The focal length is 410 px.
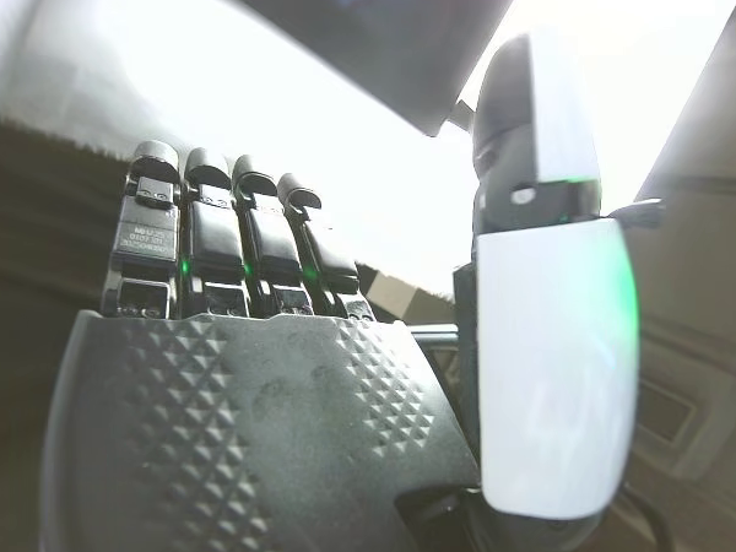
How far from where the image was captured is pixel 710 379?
142.0 centimetres

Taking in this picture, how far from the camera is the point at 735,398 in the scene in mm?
1377

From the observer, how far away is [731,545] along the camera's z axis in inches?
51.98

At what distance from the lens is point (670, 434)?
4.925 feet

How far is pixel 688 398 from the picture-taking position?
1.466m

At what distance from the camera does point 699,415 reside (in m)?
1.443

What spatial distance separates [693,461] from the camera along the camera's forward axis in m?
1.451

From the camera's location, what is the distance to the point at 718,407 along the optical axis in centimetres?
140.8

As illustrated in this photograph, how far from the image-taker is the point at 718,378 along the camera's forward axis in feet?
4.614
